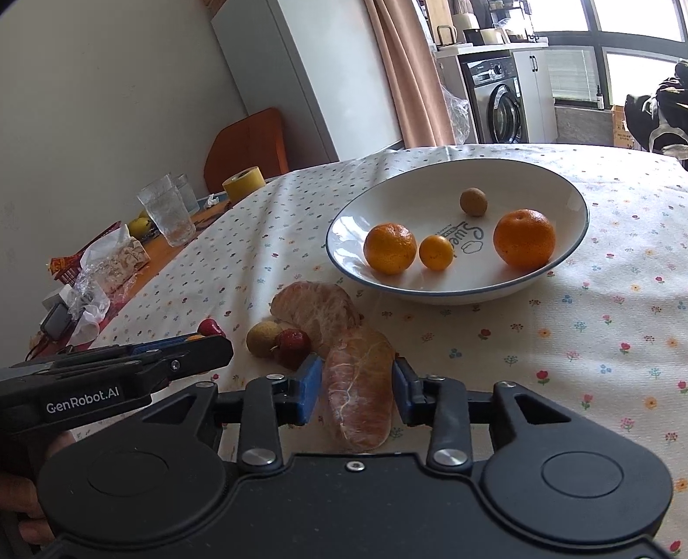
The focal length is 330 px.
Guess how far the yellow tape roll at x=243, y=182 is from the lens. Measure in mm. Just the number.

584

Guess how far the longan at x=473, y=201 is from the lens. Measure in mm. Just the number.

266

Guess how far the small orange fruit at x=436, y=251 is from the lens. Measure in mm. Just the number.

221

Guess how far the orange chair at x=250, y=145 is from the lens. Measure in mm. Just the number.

1172

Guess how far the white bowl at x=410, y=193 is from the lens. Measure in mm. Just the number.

313

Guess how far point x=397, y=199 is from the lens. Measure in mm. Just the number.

312

